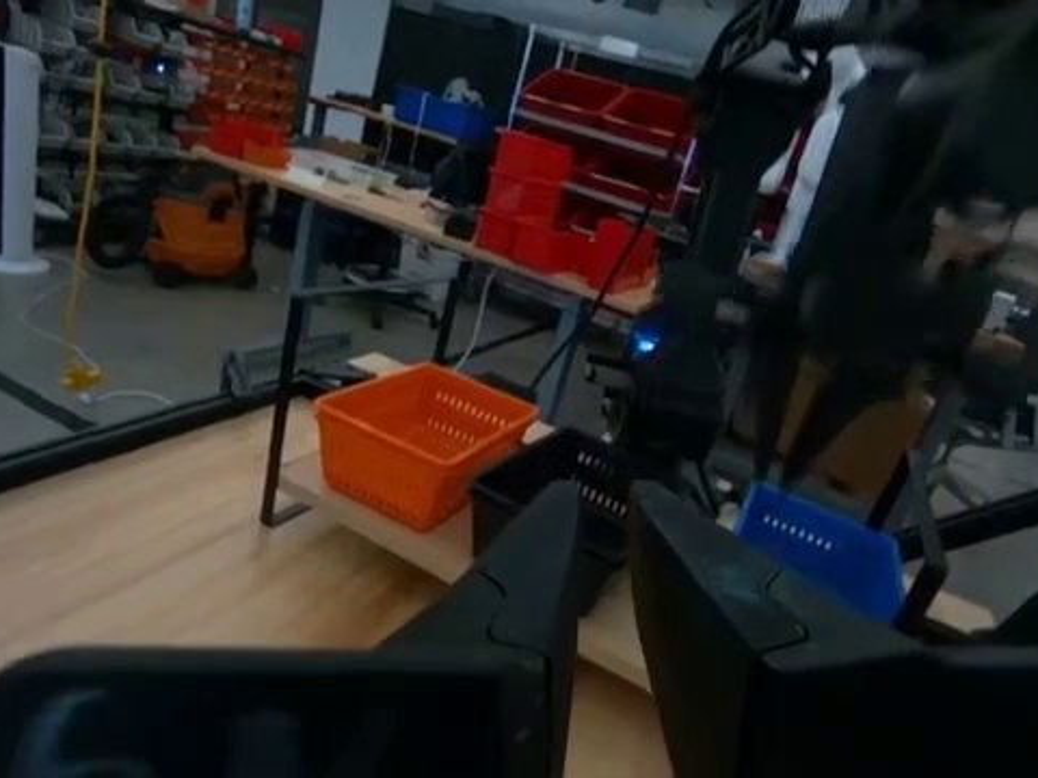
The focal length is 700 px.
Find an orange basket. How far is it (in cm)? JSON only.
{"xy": [448, 420], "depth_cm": 60.2}
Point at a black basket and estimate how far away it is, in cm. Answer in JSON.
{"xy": [569, 457], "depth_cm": 57.1}
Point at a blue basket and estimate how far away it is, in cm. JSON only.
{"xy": [809, 539], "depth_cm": 53.4}
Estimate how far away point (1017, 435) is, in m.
3.512
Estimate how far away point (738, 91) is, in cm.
54.5
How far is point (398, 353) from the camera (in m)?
3.374
